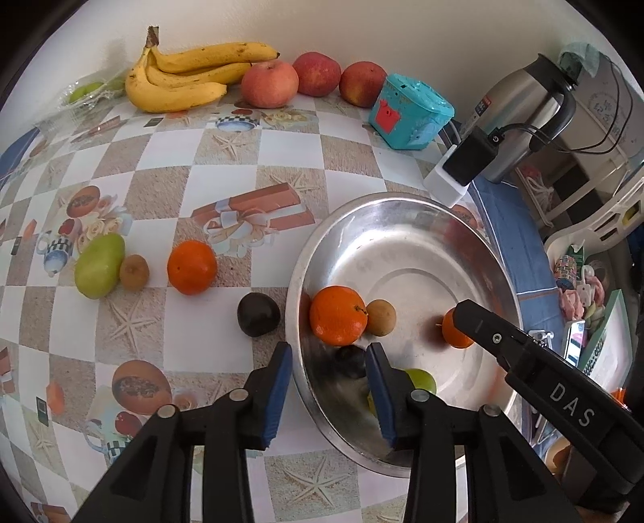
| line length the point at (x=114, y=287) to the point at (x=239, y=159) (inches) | 6 |
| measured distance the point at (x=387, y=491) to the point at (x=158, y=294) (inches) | 9 |
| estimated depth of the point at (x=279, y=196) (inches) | 8 |
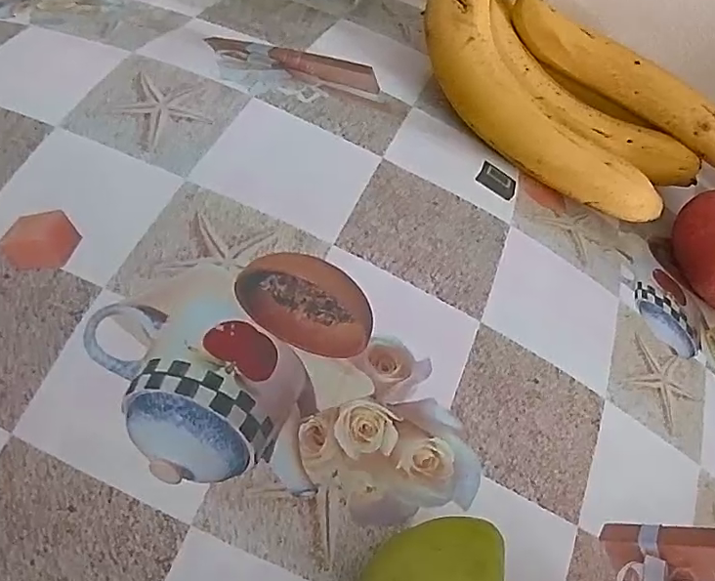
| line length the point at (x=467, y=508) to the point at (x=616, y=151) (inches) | 9 |
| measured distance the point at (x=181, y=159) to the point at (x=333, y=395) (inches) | 5 |
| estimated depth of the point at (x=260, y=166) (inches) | 10 |
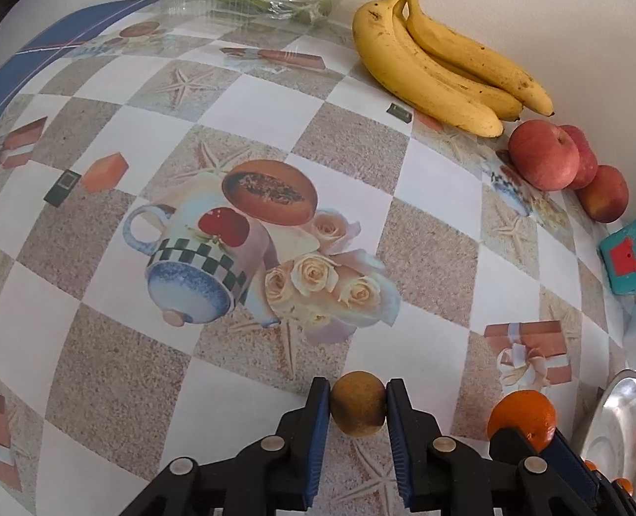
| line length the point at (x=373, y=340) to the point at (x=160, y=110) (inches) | 8 |
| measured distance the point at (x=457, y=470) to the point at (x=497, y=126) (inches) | 11 |
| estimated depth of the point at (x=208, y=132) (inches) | 7 |
